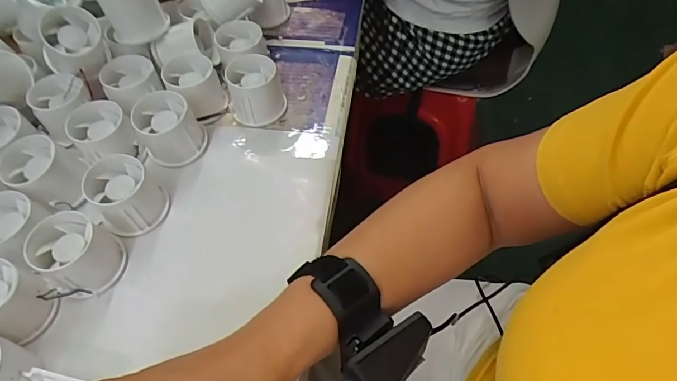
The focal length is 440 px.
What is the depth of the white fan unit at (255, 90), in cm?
44.8
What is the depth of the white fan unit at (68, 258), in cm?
35.4
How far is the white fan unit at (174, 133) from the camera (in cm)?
42.1
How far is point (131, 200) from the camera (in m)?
0.356
